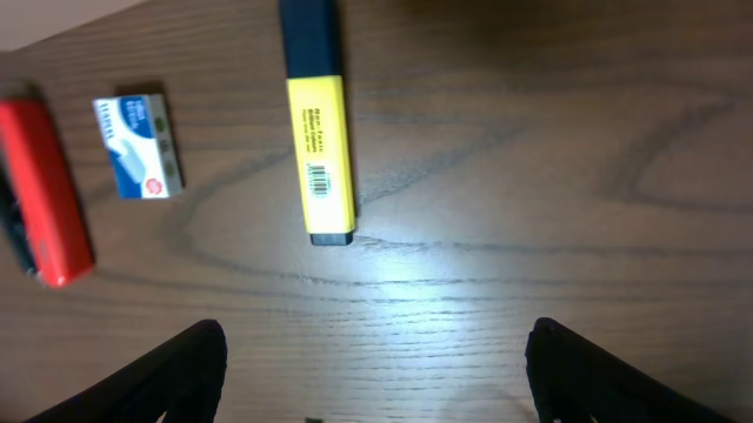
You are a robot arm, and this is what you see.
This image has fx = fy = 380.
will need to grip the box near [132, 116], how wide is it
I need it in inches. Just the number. 1.2
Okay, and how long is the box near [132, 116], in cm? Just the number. 5.0
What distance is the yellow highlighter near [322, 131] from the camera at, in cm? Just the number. 17.4
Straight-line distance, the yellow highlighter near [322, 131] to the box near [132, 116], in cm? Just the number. 9.5
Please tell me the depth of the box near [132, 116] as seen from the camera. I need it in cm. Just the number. 18.4
